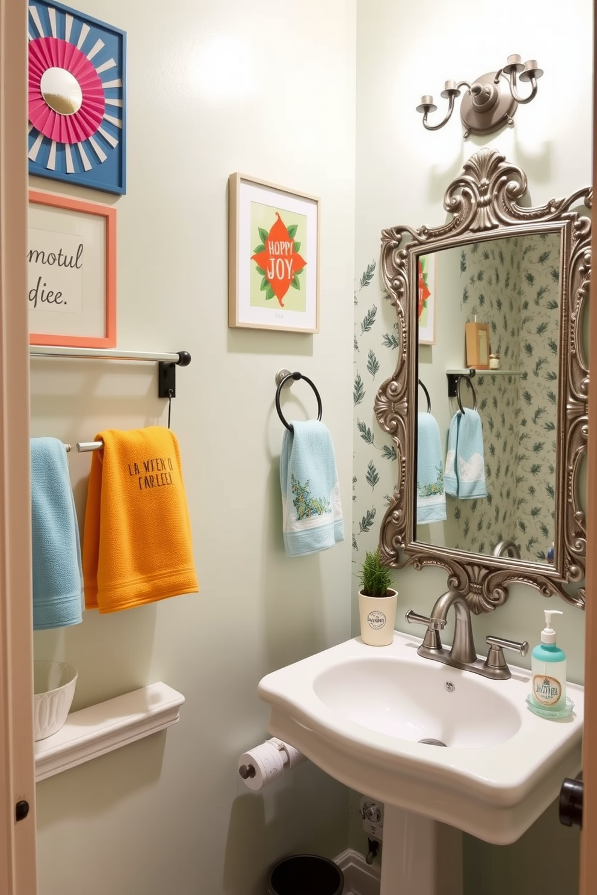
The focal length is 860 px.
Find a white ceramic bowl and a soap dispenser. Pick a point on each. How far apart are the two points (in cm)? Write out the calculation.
White ceramic bowl: pixel (52, 695), depth ≈ 145.3 cm
Soap dispenser: pixel (549, 670), depth ≈ 158.2 cm
Gap across the image ≈ 87.8 cm
Depth gap = 158.2 - 145.3 = 12.9 cm
Distance = √(gap across the image² + depth gap²) = √(87.8² + 12.9²) = 88.7 cm
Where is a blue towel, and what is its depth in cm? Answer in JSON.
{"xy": [53, 539], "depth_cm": 142.9}
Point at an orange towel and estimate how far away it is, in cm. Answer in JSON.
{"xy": [136, 521], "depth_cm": 156.5}
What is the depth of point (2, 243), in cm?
94.6
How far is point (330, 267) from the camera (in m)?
2.03
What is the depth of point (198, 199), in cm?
171.8
